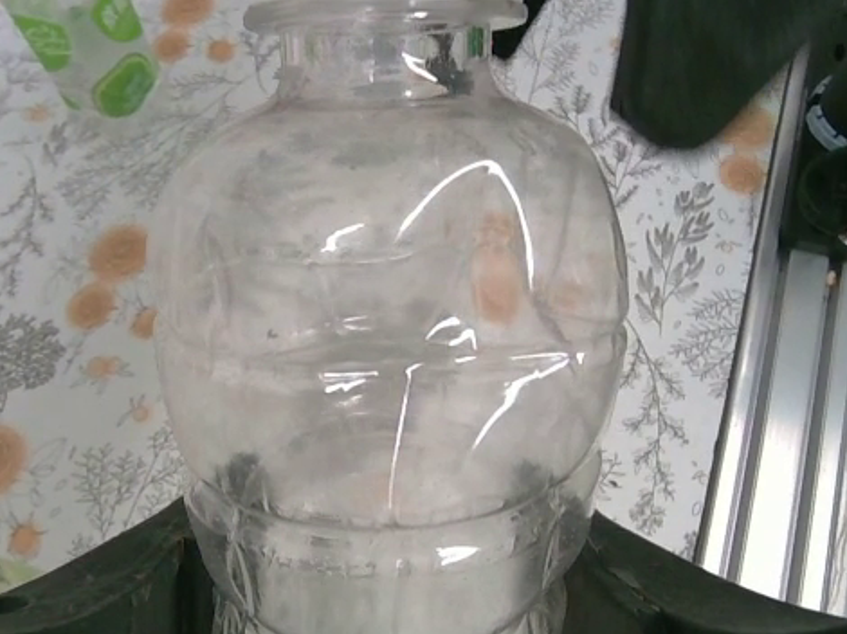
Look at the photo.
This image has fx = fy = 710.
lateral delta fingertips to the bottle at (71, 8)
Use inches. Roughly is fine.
left by 7 in
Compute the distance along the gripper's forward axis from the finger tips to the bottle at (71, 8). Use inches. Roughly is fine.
13 in
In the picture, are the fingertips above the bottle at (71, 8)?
no
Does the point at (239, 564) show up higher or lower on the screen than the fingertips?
lower
